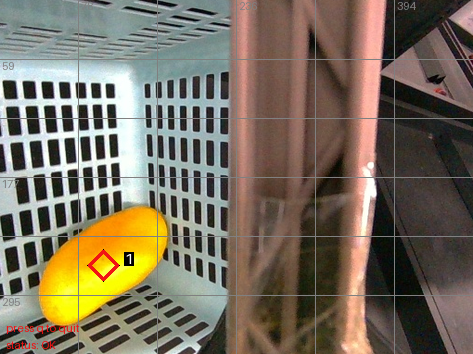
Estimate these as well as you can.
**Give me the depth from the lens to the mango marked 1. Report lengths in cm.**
28.0 cm

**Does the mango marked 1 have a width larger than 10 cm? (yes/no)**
no

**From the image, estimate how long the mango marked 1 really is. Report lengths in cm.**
11.4 cm

